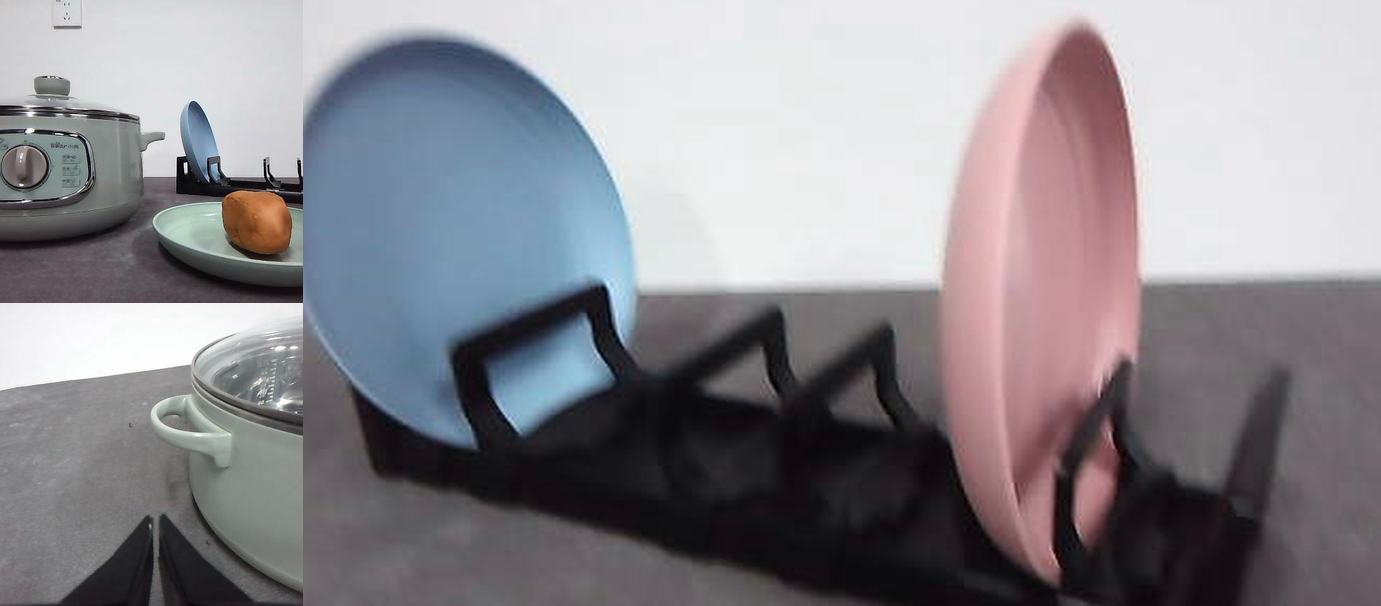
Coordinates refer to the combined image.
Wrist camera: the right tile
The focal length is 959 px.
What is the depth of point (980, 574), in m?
0.352
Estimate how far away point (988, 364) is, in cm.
27.6
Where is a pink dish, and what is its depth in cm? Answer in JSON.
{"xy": [1047, 283], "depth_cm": 39.0}
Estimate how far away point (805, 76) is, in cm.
67.9
